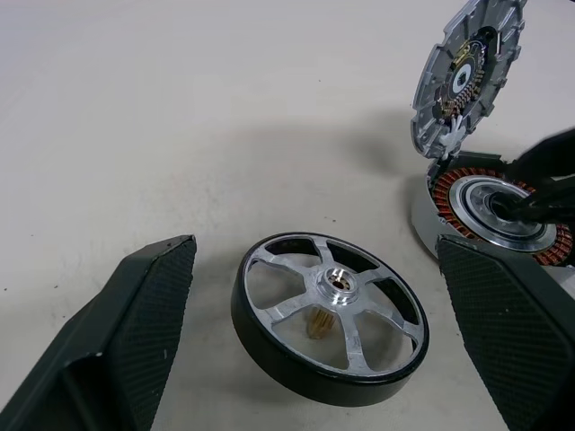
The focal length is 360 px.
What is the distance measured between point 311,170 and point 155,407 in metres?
0.183

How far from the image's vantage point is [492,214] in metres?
0.194

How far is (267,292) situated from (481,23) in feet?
0.553

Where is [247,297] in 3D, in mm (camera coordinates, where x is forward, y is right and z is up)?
(136, -14, -31)

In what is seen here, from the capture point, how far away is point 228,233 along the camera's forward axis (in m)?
0.194

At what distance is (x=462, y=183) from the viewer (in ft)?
0.693

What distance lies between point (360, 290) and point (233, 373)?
6.3 cm

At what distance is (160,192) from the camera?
0.691 feet

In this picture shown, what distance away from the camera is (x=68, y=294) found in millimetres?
161

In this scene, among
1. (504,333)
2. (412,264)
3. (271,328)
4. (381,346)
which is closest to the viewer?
(504,333)

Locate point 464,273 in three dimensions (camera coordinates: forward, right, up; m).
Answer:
(0.089, 0.046, -0.014)

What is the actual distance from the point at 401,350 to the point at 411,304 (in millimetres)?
21

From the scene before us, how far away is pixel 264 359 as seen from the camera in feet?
0.415

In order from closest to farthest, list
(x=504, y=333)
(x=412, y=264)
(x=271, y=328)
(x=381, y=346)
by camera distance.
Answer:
(x=504, y=333), (x=271, y=328), (x=381, y=346), (x=412, y=264)

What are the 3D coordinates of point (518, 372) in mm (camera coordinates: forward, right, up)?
(68, 46, -30)

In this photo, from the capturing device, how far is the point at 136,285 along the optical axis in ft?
0.223

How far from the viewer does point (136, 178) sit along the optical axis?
0.217 m

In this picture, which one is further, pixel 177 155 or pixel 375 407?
pixel 177 155

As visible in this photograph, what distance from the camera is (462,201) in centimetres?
20.1

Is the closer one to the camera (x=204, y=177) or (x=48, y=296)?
(x=48, y=296)

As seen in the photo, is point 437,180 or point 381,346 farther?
point 437,180

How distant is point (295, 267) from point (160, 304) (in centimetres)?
8.6
